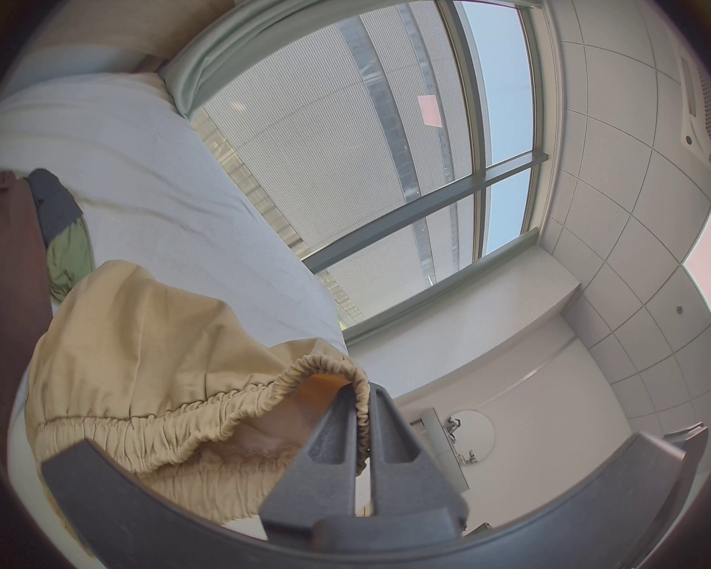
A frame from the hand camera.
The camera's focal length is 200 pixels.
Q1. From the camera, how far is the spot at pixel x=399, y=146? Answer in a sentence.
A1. The range from the camera to the spot at pixel x=399, y=146 is 1168 mm.

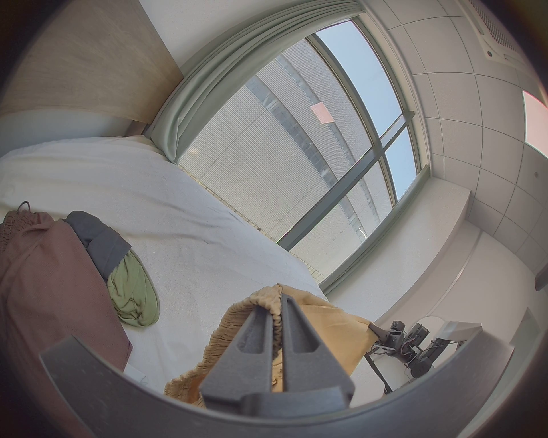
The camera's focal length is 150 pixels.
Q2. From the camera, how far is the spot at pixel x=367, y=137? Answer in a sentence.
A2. The range from the camera to the spot at pixel x=367, y=137 is 1402 mm.

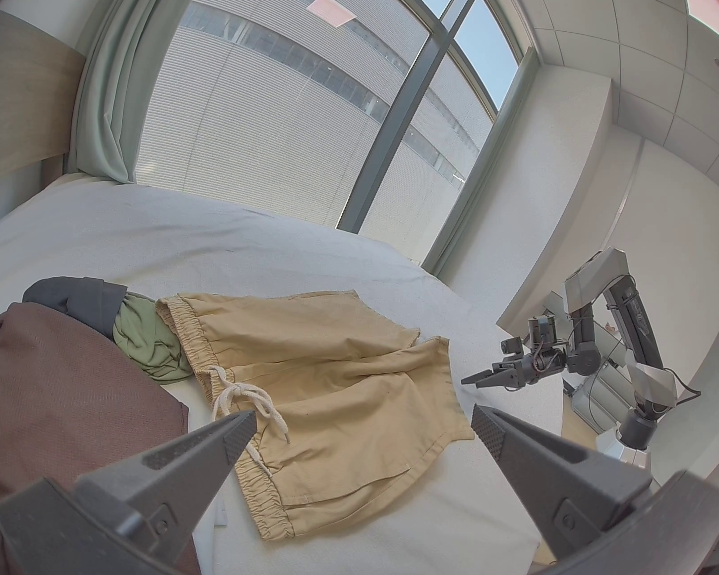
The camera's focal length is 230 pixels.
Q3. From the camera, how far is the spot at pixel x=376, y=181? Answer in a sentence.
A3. The range from the camera to the spot at pixel x=376, y=181 is 1438 mm.

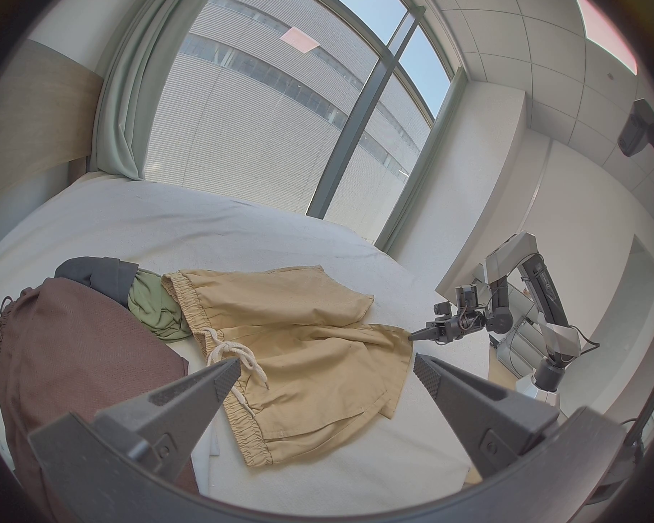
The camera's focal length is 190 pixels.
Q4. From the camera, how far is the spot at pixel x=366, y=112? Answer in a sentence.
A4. The range from the camera to the spot at pixel x=366, y=112 is 1231 mm.

